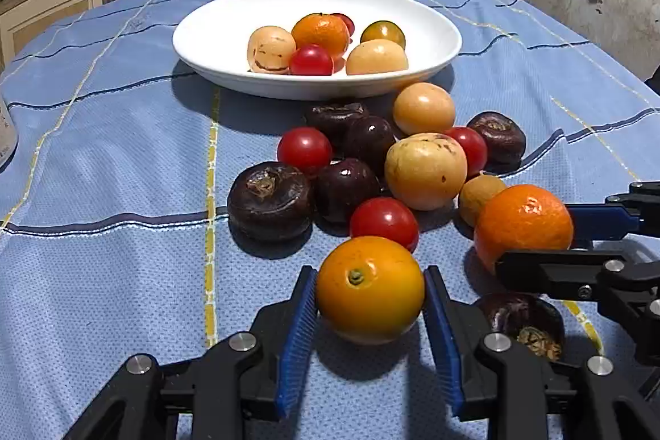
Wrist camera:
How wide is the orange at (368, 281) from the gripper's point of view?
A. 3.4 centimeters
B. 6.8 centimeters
A. 3.4 centimeters

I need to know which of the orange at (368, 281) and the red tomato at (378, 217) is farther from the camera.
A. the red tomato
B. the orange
A. the red tomato

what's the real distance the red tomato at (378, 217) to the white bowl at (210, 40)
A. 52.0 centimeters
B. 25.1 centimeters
B. 25.1 centimeters

